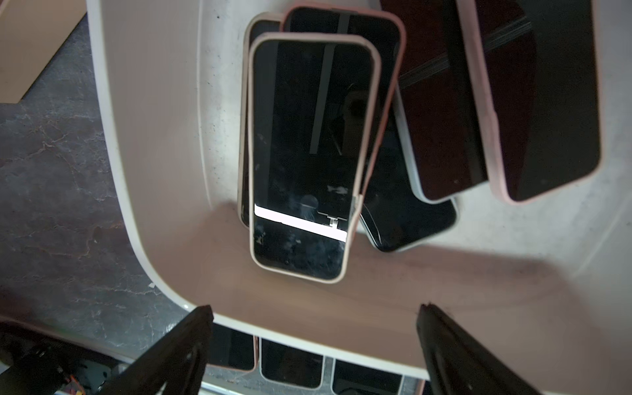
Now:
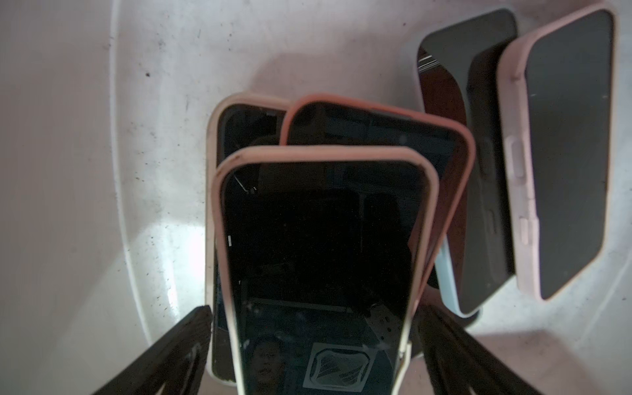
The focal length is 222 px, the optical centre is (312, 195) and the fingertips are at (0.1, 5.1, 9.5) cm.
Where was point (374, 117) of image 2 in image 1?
[341, 18]
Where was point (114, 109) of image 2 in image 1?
[199, 37]
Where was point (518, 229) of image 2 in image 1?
[484, 129]
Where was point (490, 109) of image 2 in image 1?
[454, 21]
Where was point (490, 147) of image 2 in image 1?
[457, 56]
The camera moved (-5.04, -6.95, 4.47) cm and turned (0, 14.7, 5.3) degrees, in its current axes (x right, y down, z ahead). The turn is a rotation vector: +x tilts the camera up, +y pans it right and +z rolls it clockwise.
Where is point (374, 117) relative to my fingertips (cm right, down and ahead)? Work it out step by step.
Same point in image 1: (341, 18)
Lens distortion: small
Corrected for the turn = (341, 18) rotated by (0, -14.7, -5.3) degrees = (267, 17)
Parallax in x = 267 − 374 = -107 px
Pixels from centre = 267 − 312 = -45 px
Depth = (focal length × move right − pixels from centre × move ahead) ÷ parallax = (222 × (-5.04) − (-45) × 4.47) ÷ (-107) = (-1118.88 − (-201.15)) ÷ (-107) = -917.73 ÷ (-107) = 8.6 cm
Right of the camera ≈ 2.4 cm
Down from the camera ≈ -2.8 cm
From the fingertips = (right, down, depth) − fingertips = (2.4, -2.8, 8.6) − (0.1, 5.1, 9.5) = (2.3, -7.9, -0.9) cm
Is that point where the fingertips would close? no
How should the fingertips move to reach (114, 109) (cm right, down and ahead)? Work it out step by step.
Same point in image 1: (199, 37)
Lens distortion: small, but non-square pixels can throw off triangulation
Estimated depth ≈ 10.2 cm
Right of the camera ≈ -9.1 cm
Down from the camera ≈ -3.7 cm
From the fingertips = (right, down, depth) − fingertips = (-9.1, -3.7, 10.2) − (0.1, 5.1, 9.5) = (-9.2, -8.8, 0.7) cm
Is that point where the fingertips would close? no
